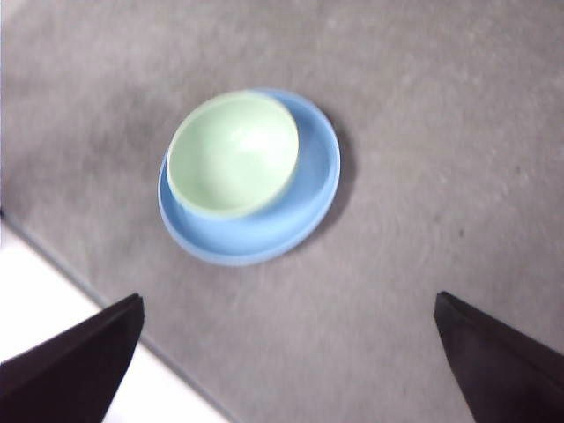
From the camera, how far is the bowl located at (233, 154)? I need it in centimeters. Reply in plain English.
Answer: Its depth is about 43.4 cm.
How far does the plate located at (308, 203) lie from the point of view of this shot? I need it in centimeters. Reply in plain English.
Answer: Its depth is about 40.0 cm.
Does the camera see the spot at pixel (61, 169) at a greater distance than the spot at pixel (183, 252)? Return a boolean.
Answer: true
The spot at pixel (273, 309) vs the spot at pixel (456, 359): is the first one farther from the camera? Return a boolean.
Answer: true
